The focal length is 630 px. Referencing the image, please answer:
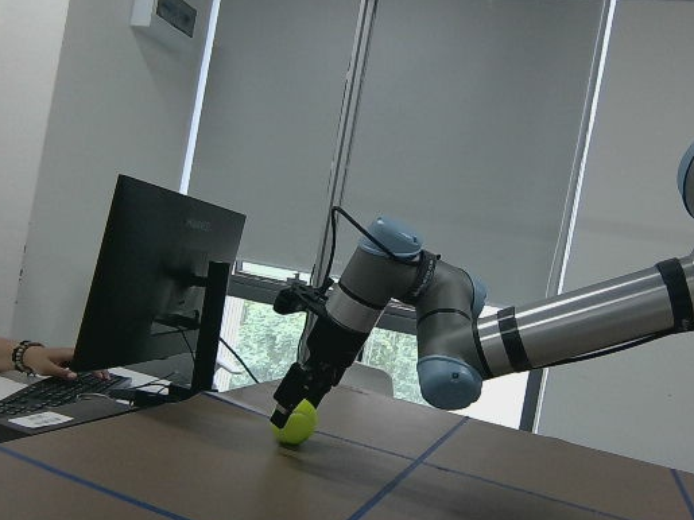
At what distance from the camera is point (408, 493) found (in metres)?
0.780

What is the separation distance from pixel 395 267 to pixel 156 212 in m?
0.491

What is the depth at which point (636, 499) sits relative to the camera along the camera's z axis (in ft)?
3.018

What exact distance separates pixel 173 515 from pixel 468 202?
204.3cm

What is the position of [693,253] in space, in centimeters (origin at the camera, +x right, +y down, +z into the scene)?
(36.5, -0.7, 64.5)

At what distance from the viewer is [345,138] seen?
1.433 m

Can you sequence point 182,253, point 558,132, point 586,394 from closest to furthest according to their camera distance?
point 182,253, point 586,394, point 558,132

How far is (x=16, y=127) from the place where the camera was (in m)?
2.098

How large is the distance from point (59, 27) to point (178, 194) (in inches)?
50.81

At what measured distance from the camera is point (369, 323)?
0.835 metres

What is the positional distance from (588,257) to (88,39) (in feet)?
6.350

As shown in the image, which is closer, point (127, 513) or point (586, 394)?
point (127, 513)

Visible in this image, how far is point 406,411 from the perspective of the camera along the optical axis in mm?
1238

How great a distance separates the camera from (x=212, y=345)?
120.2cm

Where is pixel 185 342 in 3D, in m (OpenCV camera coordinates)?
(-0.328, 0.169, 1.282)

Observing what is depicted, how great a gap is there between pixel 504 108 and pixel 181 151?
4.586 feet

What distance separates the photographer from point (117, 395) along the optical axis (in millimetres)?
1245

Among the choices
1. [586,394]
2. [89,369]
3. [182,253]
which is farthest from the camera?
[586,394]

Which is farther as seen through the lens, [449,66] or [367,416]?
[449,66]

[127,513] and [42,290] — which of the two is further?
[42,290]

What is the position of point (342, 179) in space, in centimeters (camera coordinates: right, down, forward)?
(-0.9, -18.3, 143.9)

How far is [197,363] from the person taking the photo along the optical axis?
3.926 feet

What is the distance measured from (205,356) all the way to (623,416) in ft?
5.395
